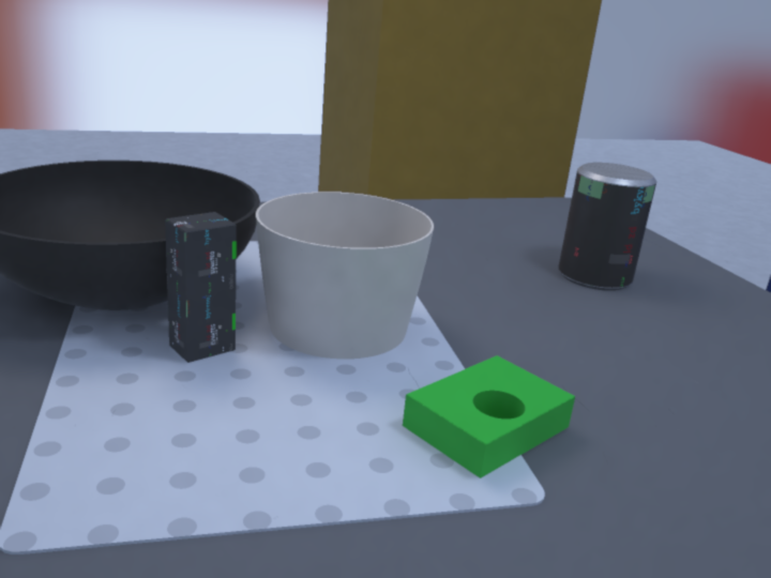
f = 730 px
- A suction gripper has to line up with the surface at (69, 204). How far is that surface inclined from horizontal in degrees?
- 56 degrees.
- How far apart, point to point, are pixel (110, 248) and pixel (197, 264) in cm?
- 6.1 centimeters.
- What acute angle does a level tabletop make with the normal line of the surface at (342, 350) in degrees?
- 9 degrees.
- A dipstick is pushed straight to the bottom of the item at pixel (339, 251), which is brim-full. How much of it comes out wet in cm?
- 8.8 centimeters.
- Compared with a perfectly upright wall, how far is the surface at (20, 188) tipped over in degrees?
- 12 degrees.
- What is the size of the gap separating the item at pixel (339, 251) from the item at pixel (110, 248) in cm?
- 1.2 centimeters.
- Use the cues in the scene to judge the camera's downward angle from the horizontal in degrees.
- 23 degrees.
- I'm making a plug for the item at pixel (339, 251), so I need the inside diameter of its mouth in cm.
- 13.0 centimeters.
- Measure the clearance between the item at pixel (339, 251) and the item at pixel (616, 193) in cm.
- 19.3 centimeters.
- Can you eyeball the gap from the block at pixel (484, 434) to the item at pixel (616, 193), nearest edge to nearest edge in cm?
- 23.2 centimeters.
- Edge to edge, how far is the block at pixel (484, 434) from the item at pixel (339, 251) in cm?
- 7.3 centimeters.
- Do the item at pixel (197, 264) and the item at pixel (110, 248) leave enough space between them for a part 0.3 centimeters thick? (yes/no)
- Yes.
